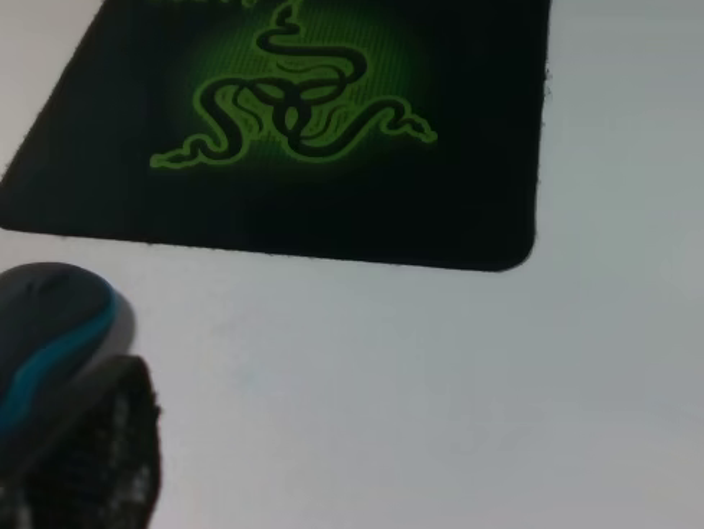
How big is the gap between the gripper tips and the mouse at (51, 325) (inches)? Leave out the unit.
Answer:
12.3
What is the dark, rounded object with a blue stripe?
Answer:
A computer mouse
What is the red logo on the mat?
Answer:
The logo is green, not red, and shows three intertwined snakes.
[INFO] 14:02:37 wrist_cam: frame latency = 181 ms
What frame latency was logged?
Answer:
181 ms
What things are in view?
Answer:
A black mouse pad with a snake logo, a computer mouse, a white surface, and a dark blurry object at the lower left edge.
